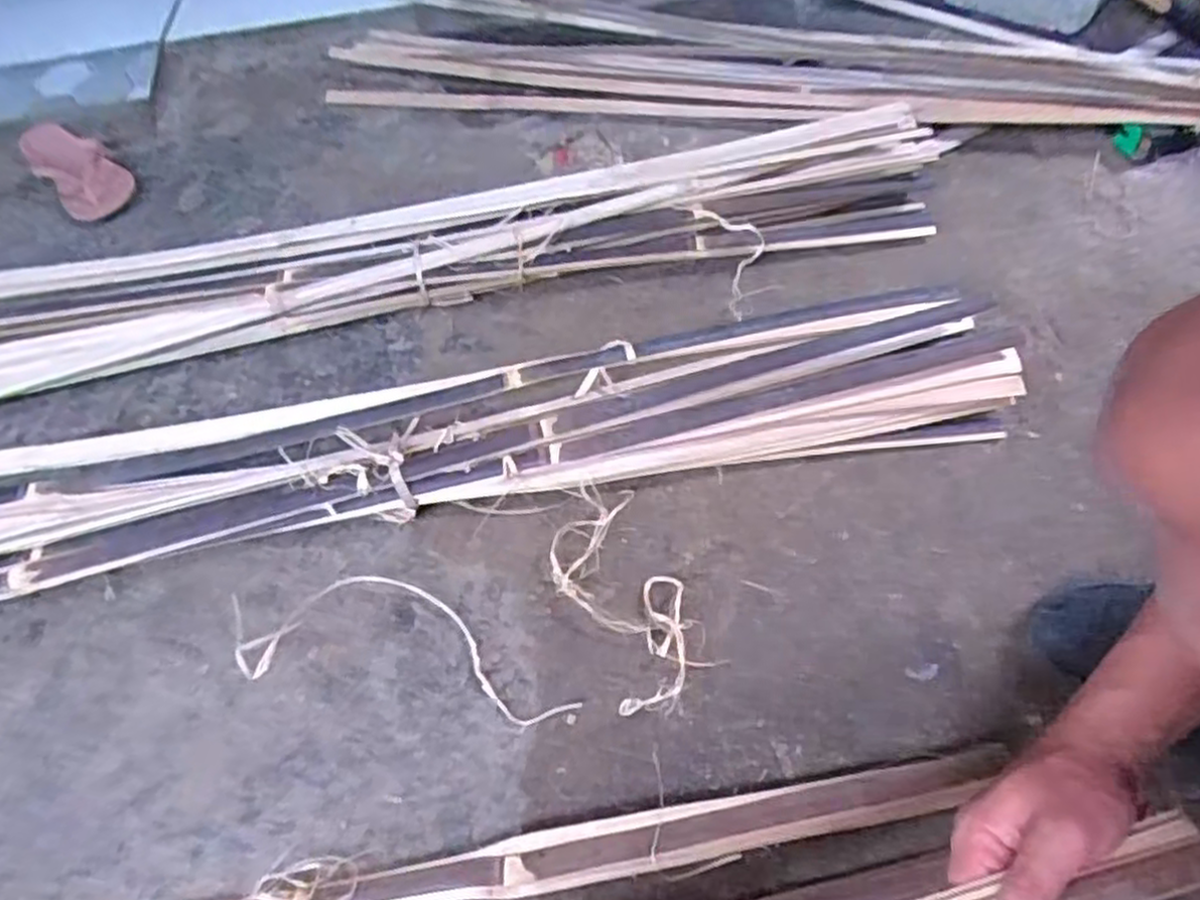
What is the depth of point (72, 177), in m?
1.004
